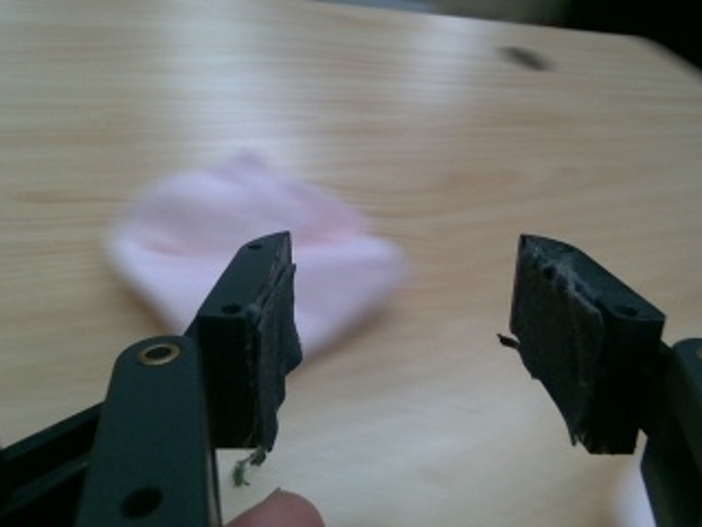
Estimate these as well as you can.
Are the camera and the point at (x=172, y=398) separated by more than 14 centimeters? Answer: no
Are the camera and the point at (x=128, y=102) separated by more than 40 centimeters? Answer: no
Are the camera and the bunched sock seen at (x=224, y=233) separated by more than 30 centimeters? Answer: no
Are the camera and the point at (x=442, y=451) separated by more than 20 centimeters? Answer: no
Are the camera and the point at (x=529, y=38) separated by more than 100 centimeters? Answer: no
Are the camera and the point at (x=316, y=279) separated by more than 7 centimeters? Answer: yes
